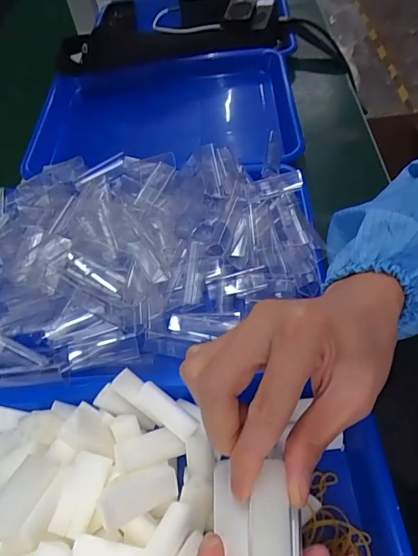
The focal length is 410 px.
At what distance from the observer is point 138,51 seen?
636 millimetres

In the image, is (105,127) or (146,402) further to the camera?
(105,127)

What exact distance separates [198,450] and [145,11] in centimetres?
75.1

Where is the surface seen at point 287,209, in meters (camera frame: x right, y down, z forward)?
(0.076, -0.065, 0.390)

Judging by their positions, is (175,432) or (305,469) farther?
(175,432)

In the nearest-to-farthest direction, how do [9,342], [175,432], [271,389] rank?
1. [271,389]
2. [175,432]
3. [9,342]

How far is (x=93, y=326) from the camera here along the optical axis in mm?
345

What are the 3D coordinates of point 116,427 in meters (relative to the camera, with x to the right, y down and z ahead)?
(-0.062, 0.101, 0.278)

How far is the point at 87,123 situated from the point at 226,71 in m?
0.223

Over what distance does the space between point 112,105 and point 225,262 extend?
39.2cm

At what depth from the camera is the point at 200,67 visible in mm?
605

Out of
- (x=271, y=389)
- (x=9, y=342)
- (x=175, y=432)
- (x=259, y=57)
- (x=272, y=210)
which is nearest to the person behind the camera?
(x=271, y=389)

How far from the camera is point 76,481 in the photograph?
0.258m

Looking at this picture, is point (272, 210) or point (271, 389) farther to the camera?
point (272, 210)

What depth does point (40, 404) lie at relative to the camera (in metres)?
0.311

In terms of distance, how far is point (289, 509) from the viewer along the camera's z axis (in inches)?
7.47

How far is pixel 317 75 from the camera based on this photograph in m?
0.606

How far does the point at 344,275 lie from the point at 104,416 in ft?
0.634

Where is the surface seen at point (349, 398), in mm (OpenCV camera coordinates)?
(72, 62, 207)

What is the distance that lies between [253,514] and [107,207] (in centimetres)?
26.7

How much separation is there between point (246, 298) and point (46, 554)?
0.227 meters

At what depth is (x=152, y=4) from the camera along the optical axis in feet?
2.421

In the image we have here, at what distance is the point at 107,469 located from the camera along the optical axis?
270 millimetres
